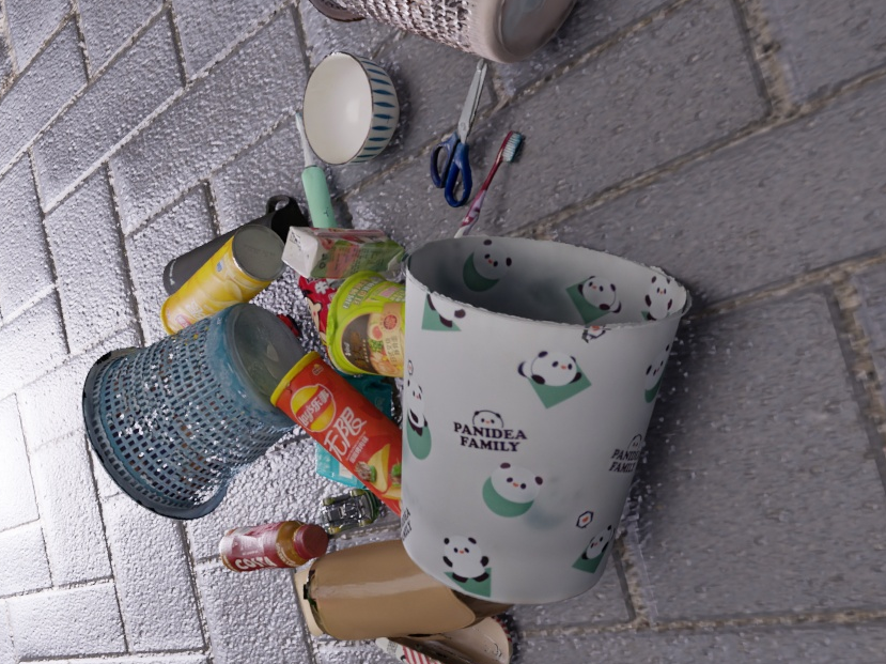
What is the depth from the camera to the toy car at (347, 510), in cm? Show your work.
Edges: (322, 518), (378, 499)
Physical size across the line of sight ≈ 6.8 cm
Apparent size = √((378 - 322)² + (518 - 499)²) = 59 px
Focal length ≈ 980 px
Depth = focal length · physical size / apparent size = 980 · 6.8 / 59 = 112.9 cm
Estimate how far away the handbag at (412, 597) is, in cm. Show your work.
Edges: (306, 622), (508, 606)
Physical size across the line of sight ≈ 19.8 cm
Apparent size = √((508 - 306)² + (622 - 606)²) = 203 px
Depth = focal length · physical size / apparent size = 980 · 19.8 / 203 = 95.6 cm
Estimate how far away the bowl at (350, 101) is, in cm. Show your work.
Edges: (340, 51), (340, 164)
Physical size across the line of sight ≈ 12.0 cm
Apparent size = 164 - 51 = 113 px
Depth = focal length · physical size / apparent size = 980 · 12.0 / 113 = 104.1 cm
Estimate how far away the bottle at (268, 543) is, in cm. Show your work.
Edges: (219, 550), (329, 540)
Physical size across the line of sight ≈ 13.7 cm
Apparent size = √((329 - 219)² + (550 - 540)²) = 110 px
Depth = focal length · physical size / apparent size = 980 · 13.7 / 110 = 122.1 cm
